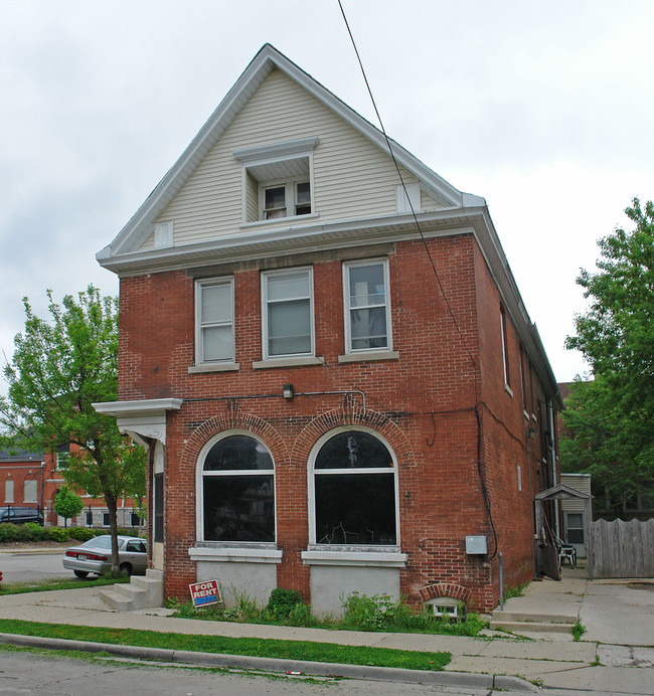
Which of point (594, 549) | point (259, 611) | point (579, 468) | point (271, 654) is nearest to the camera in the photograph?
point (271, 654)

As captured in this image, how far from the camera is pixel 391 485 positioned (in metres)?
13.2

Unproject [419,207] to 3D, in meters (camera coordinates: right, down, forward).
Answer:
(1.72, -2.61, 13.74)

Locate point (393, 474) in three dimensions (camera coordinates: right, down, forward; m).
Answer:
(1.20, 2.26, 13.20)

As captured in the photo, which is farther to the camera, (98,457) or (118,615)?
(98,457)

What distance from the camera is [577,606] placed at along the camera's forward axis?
13023mm

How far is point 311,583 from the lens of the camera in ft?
43.5

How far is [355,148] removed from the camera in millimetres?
14461

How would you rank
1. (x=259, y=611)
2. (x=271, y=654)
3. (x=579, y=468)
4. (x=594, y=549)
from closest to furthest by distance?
(x=271, y=654)
(x=259, y=611)
(x=594, y=549)
(x=579, y=468)

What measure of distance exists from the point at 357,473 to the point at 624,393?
14.2 metres

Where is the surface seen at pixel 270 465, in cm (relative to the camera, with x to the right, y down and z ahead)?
(-108, 223, 1405)

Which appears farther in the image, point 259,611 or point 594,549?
point 594,549

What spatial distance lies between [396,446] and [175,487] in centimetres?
458

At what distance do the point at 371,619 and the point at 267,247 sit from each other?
23.4 feet

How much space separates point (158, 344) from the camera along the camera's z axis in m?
15.2

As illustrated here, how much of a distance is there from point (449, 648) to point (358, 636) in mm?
1646

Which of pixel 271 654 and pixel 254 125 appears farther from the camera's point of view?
pixel 254 125

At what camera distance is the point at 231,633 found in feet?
37.8

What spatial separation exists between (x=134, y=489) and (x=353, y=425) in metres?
11.3

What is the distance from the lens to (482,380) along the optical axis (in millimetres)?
13125

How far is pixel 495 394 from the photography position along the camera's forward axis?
592 inches

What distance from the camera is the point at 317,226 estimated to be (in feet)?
45.8

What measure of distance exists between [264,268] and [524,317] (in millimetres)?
8503
